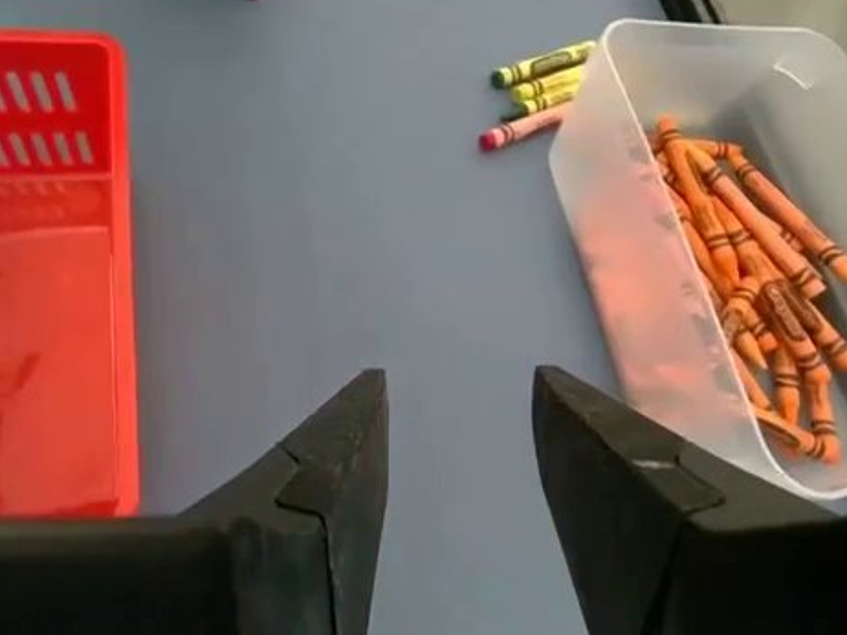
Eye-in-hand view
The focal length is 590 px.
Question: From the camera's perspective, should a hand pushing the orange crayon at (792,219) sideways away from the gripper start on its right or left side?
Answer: left

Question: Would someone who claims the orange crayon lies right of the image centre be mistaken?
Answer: no

